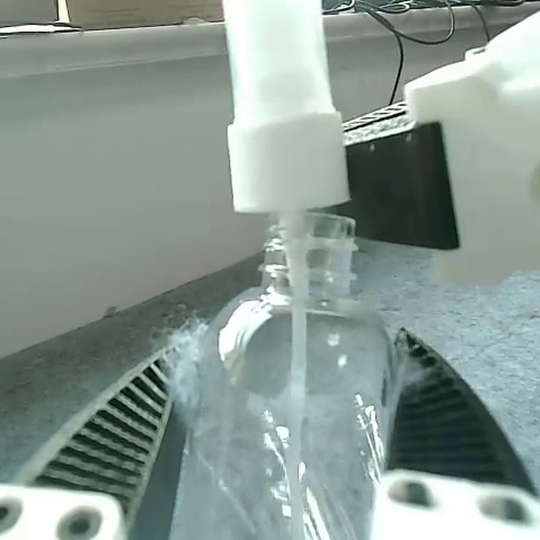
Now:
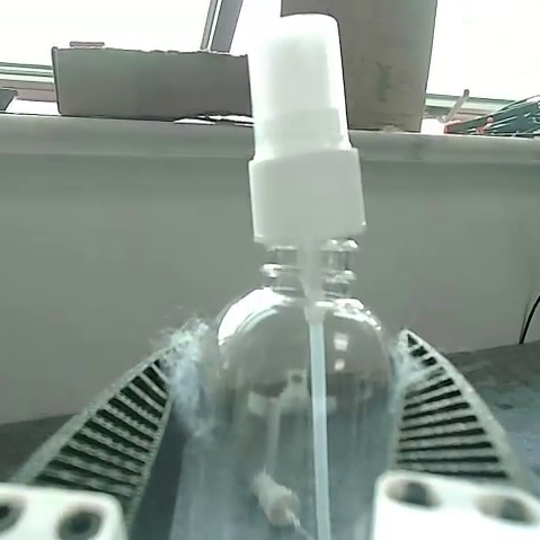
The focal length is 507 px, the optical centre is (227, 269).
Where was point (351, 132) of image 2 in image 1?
[154, 29]
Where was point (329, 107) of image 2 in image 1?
moved
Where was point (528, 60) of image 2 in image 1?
out of view
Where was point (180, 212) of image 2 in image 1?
out of view
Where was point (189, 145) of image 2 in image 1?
out of view
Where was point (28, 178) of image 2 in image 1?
out of view
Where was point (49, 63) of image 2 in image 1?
out of view
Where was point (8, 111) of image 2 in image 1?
out of view
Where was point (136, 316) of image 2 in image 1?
out of view
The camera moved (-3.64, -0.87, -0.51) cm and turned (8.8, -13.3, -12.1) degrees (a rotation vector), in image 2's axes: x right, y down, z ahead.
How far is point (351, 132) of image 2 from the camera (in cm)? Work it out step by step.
In image 1: (154, 29)
Lens distortion: small
Without the rotation = (154, 29) rotated by (-8.8, 13.3, 12.1) degrees = (314, 120)
Disparity in x = 314 - 351 = -37 px
Pixels from centre = 314 - 227 = 87 px
Depth = (focal length × move right - pixels from centre × move ahead) / disparity = (507 × (-3.64) - 87 × (-0.51)) / (-37) = (-1845.48 - (-44.37)) / (-37) = -1801.11 / (-37) = 48.7 cm
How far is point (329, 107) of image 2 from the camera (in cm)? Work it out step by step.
In image 1: it moved, so can't triangulate
Depth by eye ≈ 10.8 cm
